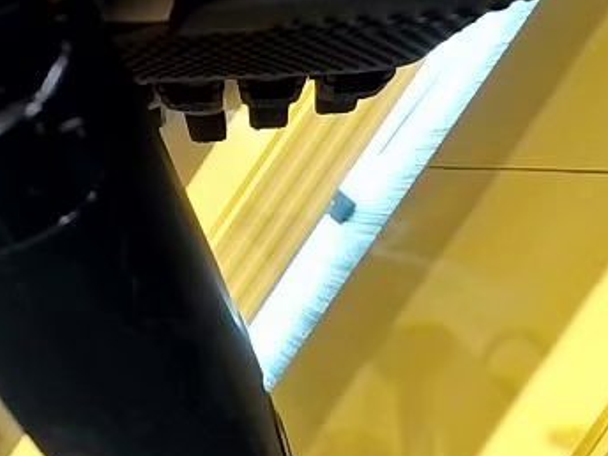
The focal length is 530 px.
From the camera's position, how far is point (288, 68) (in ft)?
0.253

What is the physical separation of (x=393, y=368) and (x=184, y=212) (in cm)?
60.4

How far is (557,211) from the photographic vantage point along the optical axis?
0.596 metres

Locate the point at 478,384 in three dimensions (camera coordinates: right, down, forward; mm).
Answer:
(161, 148, 529)

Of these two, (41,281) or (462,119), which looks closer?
(41,281)

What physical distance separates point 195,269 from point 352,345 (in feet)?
2.231

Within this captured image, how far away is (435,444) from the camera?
1.700ft

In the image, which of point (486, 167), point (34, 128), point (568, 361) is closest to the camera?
point (34, 128)

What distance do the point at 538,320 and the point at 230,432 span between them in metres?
0.508

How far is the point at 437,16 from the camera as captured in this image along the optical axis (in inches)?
2.54

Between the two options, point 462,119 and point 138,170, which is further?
point 462,119

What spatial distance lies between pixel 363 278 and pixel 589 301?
339mm

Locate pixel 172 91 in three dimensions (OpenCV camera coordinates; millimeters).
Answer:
(-26, -26, 102)

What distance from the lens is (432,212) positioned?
0.762 m

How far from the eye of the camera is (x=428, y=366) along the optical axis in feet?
1.935

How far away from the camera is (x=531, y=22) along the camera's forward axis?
0.862m

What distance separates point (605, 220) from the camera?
1.791 ft

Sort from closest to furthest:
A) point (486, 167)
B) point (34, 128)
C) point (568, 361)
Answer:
point (34, 128)
point (568, 361)
point (486, 167)

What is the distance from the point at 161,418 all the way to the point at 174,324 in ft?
0.041

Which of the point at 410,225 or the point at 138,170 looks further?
the point at 410,225

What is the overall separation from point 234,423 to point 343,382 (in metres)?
0.646

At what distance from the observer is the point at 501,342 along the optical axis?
540 millimetres

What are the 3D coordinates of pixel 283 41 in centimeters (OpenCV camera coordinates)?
(-0.3, -2.3, 6.8)
